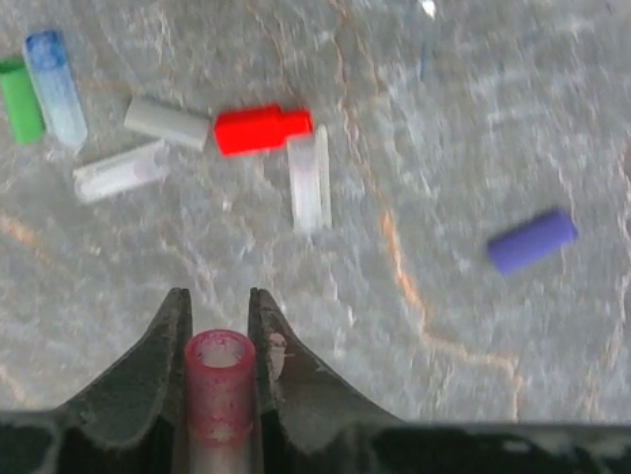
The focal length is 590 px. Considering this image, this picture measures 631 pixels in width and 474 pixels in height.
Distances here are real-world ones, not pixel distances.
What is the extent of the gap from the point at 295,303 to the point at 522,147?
0.117m

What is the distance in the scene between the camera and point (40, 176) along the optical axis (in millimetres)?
237

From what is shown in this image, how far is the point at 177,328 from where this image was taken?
108mm

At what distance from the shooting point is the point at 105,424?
0.221ft

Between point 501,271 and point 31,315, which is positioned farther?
point 31,315

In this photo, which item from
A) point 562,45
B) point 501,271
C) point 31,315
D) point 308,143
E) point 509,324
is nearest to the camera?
point 562,45

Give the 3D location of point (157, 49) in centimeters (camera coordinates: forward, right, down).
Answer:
(19.8, -5.5, -6.5)

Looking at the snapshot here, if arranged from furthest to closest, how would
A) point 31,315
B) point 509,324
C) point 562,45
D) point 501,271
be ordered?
point 31,315
point 509,324
point 501,271
point 562,45

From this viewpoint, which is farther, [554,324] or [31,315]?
[31,315]

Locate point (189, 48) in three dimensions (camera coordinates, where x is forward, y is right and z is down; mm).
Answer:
(197, -44, -65)

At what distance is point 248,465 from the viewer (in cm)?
10.5

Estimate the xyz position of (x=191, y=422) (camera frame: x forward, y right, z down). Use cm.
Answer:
(10.1, -2.2, 3.2)

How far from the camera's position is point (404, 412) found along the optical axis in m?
0.320

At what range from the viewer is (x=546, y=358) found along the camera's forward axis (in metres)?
0.284

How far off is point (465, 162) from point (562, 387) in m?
0.138

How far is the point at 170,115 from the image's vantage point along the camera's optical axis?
20.7cm

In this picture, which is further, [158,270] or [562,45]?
[158,270]

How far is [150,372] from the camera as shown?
0.089 m

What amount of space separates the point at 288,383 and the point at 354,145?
144 millimetres

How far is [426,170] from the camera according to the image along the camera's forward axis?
0.735 feet

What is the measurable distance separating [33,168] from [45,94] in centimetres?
4.5

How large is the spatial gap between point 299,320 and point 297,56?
0.131 meters

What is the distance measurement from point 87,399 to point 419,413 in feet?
0.872
